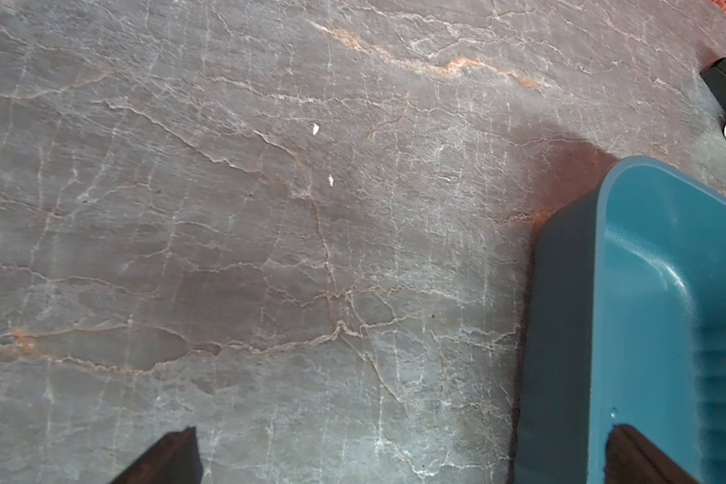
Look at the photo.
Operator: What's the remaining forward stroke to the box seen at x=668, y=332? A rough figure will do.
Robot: In the pointing direction, the distance still to close between the jaws and the box seen at x=668, y=332 is 16 centimeters.
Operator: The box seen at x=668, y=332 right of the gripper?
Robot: yes
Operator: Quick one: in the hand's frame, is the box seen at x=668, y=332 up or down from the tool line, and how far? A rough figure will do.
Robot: The TCP, moving up or down in the gripper's own frame to center on the box seen at x=668, y=332, needs to go 11 centimeters down.
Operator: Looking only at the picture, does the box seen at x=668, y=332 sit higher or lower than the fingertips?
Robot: The box seen at x=668, y=332 is higher in the picture.
